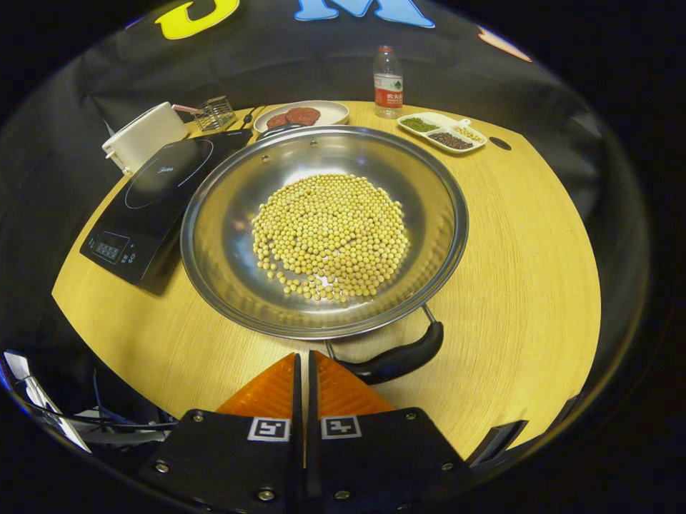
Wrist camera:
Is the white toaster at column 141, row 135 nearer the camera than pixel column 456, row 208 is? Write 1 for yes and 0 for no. 0
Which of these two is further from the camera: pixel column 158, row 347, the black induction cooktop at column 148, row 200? The black induction cooktop at column 148, row 200 is the more distant one.
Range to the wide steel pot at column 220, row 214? Somewhere near 22.1cm.
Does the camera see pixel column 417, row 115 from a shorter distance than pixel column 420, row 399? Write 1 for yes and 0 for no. 0
